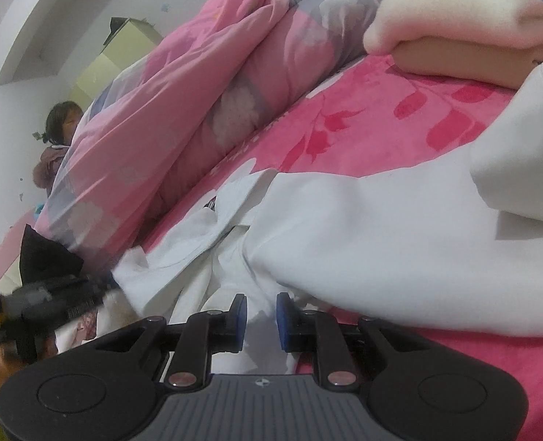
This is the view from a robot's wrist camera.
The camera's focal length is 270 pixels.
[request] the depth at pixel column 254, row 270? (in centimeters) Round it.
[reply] Around 17 cm.
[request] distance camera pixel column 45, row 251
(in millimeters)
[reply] 509 mm, roughly.
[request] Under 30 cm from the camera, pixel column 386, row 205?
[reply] yes
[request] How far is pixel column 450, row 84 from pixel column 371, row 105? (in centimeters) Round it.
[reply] It's about 11 cm.
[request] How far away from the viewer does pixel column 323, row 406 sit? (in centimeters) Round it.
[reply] The camera is 5 cm from pixel column 323, row 406.
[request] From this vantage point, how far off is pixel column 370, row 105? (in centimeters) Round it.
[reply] Looks like 31 cm.
